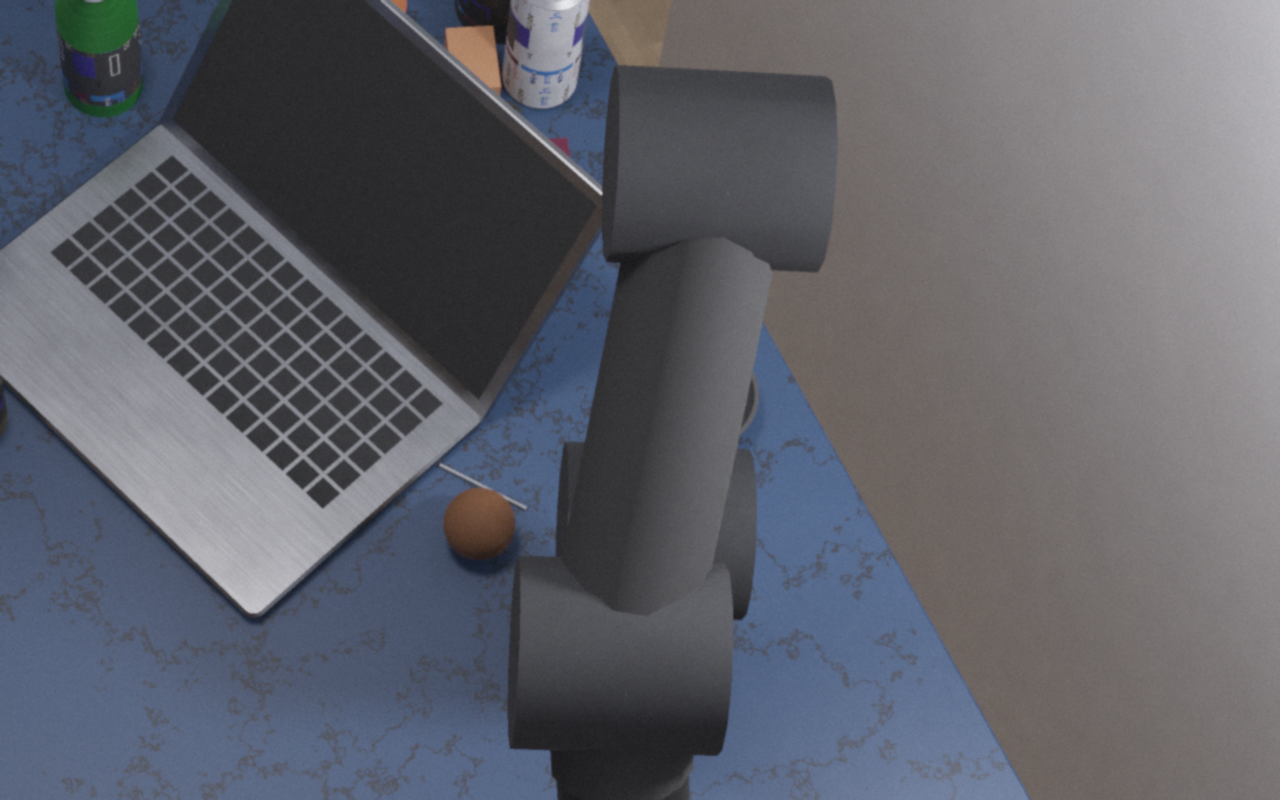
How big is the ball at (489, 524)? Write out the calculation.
Physical size ≈ 4.7 cm
Edge pixels: (443, 524), (515, 524)
Apparent size = 515 − 443 = 72 px
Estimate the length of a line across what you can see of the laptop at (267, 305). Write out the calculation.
Physical size ≈ 36.0 cm
Edge pixels: (108, 487), (472, 73)
Apparent size = √((472 − 108)² + (487 − 73)²) = 551 px
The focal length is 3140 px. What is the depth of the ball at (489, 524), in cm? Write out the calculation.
Depth = focal length × physical size / apparent size = 3140 × 4.7 / 72 = 205.0 cm
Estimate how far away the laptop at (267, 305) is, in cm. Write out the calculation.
Depth = focal length × physical size / apparent size = 3140 × 36.0 / 551 = 205.2 cm
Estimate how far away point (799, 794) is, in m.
2.013
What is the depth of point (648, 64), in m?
3.286
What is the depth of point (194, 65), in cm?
213.9
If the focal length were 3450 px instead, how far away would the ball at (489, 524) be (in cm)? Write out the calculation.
Depth = focal length × physical size / apparent size = 3450 × 4.7 / 72 = 225.2 cm
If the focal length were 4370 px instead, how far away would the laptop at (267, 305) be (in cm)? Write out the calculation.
Depth = focal length × physical size / apparent size = 4370 × 36.0 / 551 = 285.5 cm
